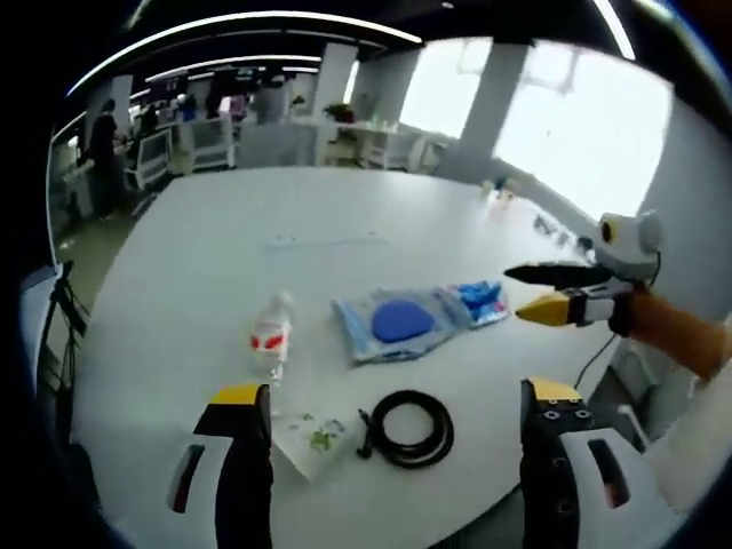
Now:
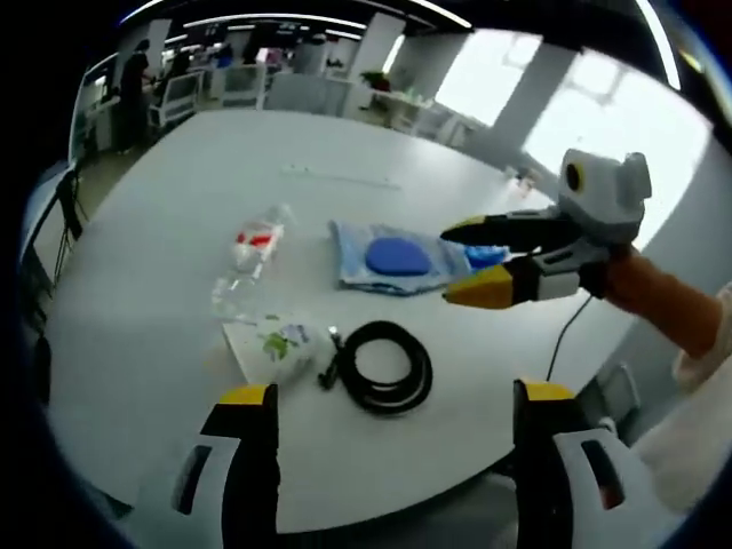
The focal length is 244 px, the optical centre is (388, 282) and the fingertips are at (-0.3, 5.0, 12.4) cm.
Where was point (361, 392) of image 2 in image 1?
[394, 454]
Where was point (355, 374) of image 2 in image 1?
[386, 442]
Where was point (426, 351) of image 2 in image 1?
[443, 406]
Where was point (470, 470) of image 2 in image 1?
[496, 495]
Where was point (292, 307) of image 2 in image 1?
[318, 398]
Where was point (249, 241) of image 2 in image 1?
[265, 345]
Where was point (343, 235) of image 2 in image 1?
[348, 313]
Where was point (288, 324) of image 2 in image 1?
[324, 420]
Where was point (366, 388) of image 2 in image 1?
[397, 450]
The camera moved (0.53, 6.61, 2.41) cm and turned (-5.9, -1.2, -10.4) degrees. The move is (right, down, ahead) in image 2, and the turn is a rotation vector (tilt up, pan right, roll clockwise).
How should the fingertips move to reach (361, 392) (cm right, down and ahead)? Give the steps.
In image 1: (394, 454)
Lens distortion: too large to triangulate
Depth by eye: about 22.6 cm
Right of the camera: about -2.7 cm
Down from the camera: about 11.1 cm
Offset = (right, down, depth) - fingertips = (-2.7, 11.1, 22.6) - (-0.3, 5.0, 12.4) = (-2.4, 6.1, 10.2) cm
Is that point where the fingertips would close? no
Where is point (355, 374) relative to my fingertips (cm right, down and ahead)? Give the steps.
In image 1: (386, 442)
Lens distortion: too large to triangulate
Depth by eye: about 23.4 cm
Right of the camera: about -3.4 cm
Down from the camera: about 9.4 cm
Offset = (right, down, depth) - fingertips = (-3.4, 9.4, 23.4) - (-0.3, 5.0, 12.4) = (-3.1, 4.4, 11.0) cm
Is that point where the fingertips would close? no
